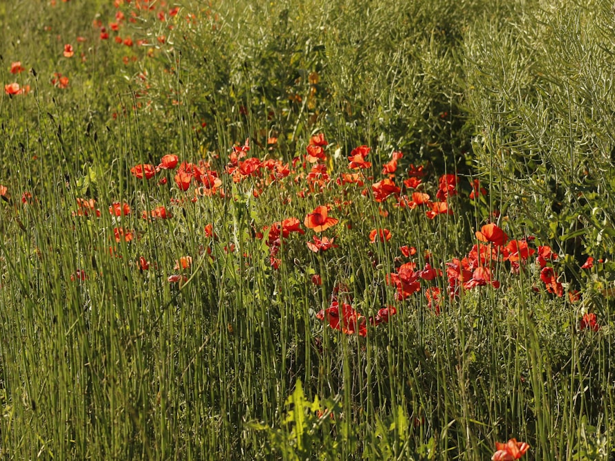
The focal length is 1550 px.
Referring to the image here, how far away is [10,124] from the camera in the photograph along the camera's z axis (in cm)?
737

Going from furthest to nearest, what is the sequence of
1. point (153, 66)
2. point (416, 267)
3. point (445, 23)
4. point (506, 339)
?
point (153, 66) > point (445, 23) > point (416, 267) > point (506, 339)

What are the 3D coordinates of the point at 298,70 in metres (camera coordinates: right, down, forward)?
(-0.04, -0.69, 6.70)

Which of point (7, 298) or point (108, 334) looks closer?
point (108, 334)

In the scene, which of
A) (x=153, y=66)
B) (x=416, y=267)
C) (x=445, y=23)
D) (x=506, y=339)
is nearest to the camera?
(x=506, y=339)

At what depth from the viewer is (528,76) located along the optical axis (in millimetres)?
5335

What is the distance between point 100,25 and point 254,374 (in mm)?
8887

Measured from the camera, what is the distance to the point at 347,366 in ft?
8.81

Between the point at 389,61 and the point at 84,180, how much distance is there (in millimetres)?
2241

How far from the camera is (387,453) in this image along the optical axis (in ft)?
9.27

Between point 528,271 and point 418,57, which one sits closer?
point 528,271

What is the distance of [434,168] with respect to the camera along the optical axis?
6.23 metres

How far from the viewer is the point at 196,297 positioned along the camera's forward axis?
11.6 feet

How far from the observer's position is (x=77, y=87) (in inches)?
342

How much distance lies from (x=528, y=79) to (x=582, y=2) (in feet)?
1.82

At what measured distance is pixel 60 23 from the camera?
1236 cm

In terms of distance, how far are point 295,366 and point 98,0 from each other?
382 inches

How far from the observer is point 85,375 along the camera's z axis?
126 inches

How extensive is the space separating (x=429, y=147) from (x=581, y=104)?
7.13 feet

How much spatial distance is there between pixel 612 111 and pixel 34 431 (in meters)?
1.71

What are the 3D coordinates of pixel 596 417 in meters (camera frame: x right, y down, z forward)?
(0.69, 0.44, 3.69)

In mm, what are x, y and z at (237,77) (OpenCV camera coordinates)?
(-315, -689, 7010)
